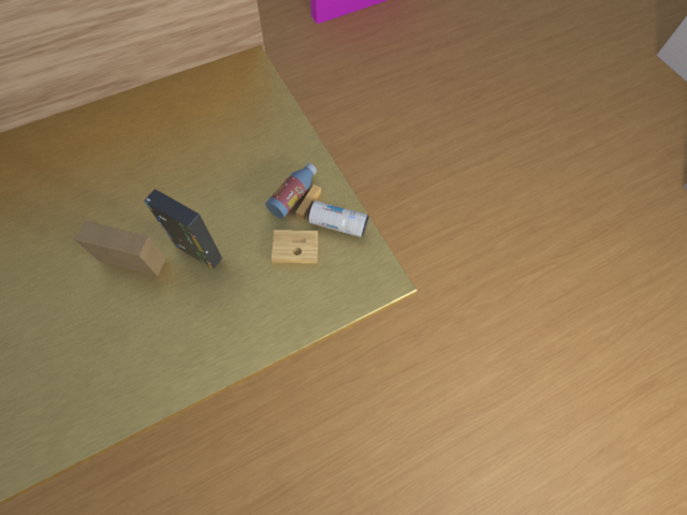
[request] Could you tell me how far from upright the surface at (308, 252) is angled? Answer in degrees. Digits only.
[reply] 90
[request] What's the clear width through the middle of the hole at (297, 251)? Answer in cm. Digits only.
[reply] 2
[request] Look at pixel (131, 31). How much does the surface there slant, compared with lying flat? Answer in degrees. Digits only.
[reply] 90
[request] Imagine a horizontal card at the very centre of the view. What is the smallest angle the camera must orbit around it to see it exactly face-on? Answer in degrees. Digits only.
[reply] 26
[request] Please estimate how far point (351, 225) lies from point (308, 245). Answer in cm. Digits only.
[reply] 11
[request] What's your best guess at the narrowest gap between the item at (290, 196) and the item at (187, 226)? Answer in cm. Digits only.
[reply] 15
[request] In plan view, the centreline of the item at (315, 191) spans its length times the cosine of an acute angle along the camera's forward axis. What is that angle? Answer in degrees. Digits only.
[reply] 25
